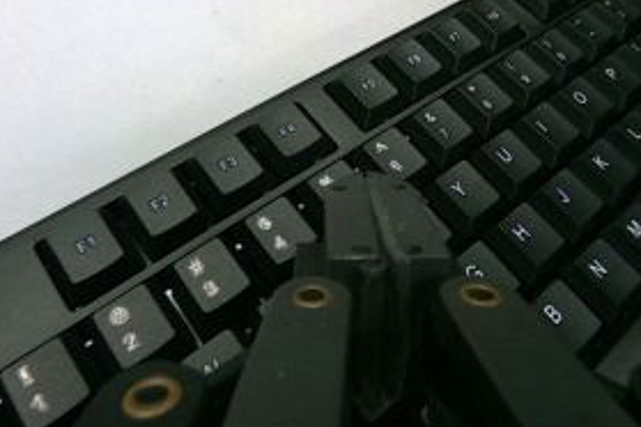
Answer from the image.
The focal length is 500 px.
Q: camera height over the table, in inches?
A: ~5.1 inches.
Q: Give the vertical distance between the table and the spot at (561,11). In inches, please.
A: ~0.7 inches.
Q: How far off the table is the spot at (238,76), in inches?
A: ~0.0 inches.
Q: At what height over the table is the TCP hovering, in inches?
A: ~1.2 inches.
